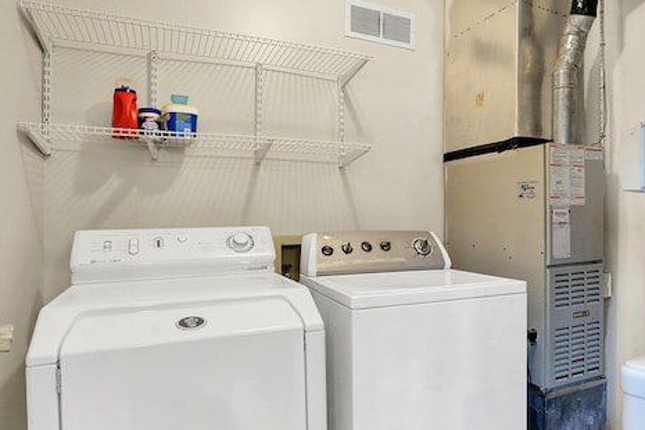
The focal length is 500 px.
How far is it from the spot at pixel (232,58) over to the wire shelf seen at (185,42)? about 0.17 m
1 m: is the wire shelf seen at (185,42) farther than that from the camera? Return a boolean. true
Give me the range from the camera to the spot at pixel (282,122). about 1.95 m
Straight-line distance, the spot at pixel (282,122) to the spot at pixel (183,210)? about 0.50 m
Tell me how far into the scene the spot at pixel (568,171) sits, measured from the camera. about 1.74 m
In this picture, how far from the camera is the spot at pixel (183,210)? about 1.78 m
Depth of the spot at pixel (232,58) from the viewer? about 1.86 m
